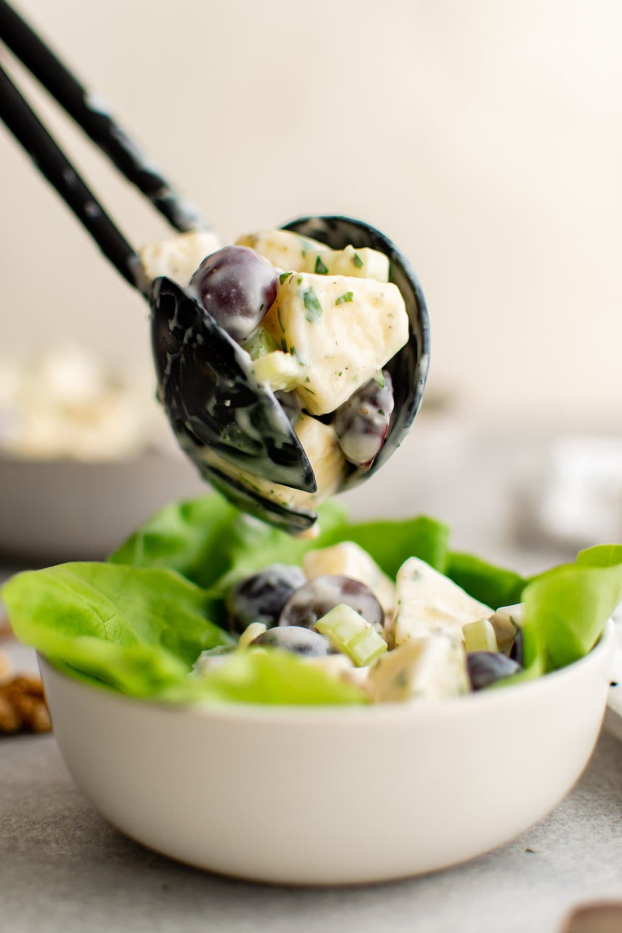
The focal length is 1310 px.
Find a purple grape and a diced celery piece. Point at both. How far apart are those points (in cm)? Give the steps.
Purple grape: at (327, 601), depth ≈ 30.9 cm
Diced celery piece: at (352, 634), depth ≈ 29.1 cm
Gap in the image plane ≈ 0.8 cm
Depth gap = 30.9 - 29.1 = 1.8 cm
Total distance = √(gap in the image plane² + depth gap²) = √(0.8² + 1.8²) = 2.0 cm
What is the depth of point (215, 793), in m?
0.24
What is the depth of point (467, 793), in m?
0.24
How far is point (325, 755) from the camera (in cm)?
23.5
